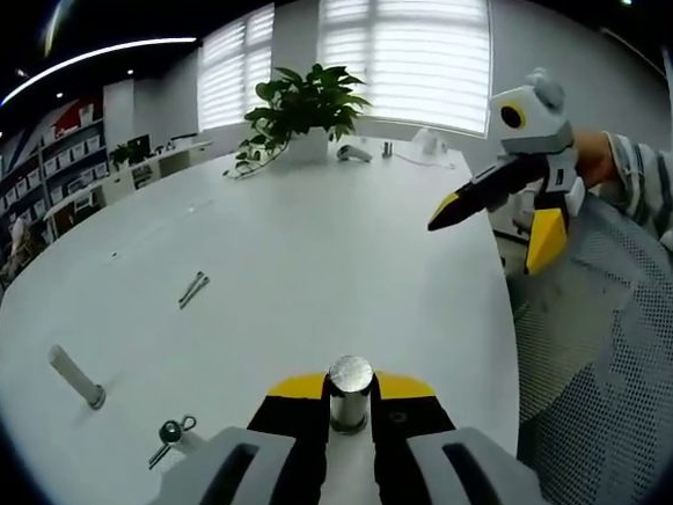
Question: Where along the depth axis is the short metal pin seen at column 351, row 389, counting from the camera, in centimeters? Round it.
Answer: About 9 centimeters.

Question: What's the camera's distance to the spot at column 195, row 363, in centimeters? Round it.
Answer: About 16 centimeters.

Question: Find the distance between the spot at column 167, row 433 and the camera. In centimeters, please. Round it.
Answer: About 6 centimeters.

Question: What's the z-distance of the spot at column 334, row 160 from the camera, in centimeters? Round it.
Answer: About 85 centimeters.

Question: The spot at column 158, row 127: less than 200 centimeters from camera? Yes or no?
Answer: No.

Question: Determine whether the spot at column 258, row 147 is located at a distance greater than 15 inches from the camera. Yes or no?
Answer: Yes.

